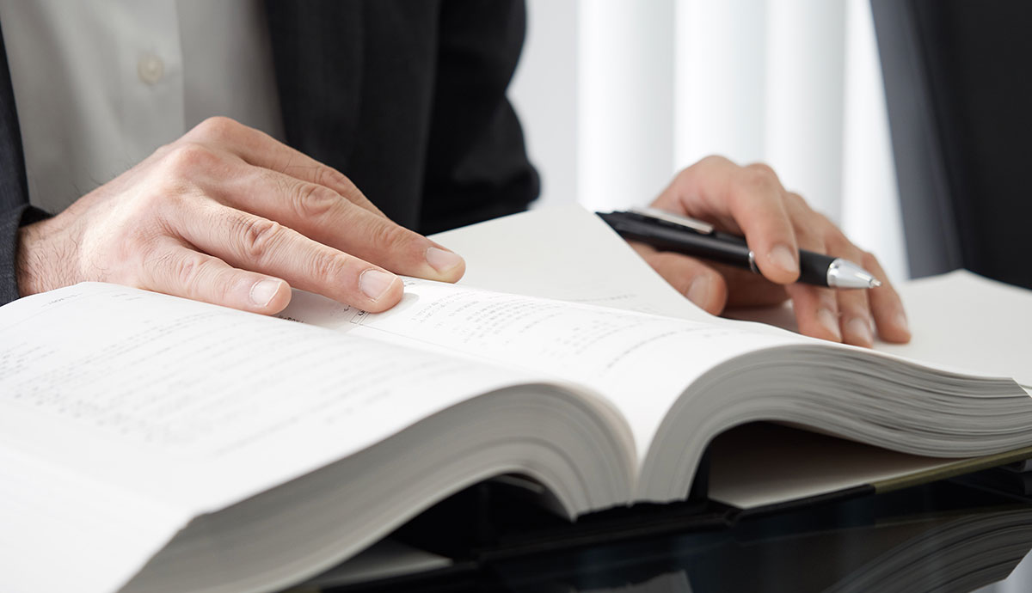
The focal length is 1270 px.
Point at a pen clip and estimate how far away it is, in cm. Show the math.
Position in the image: (674, 218)
Edge pixels: (630, 208), (713, 230)
Apparent size = sqrt((713 - 630)**2 + (230 - 208)**2) = 86 px
Physical size ~ 4.0 cm
Distance from the camera = focal length * physical size / apparent size = 1270 * 4.0 / 86 = 59.1 cm
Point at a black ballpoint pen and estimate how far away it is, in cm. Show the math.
Position in the image: (728, 247)
Edge pixels: (598, 215), (879, 284)
Apparent size = sqrt((879 - 598)**2 + (284 - 215)**2) = 289 px
Physical size ~ 13.2 cm
Distance from the camera = focal length * physical size / apparent size = 1270 * 13.2 / 289 = 58.0 cm
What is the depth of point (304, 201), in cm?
49.3
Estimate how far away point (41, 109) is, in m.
0.642
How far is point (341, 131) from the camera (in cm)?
75.6
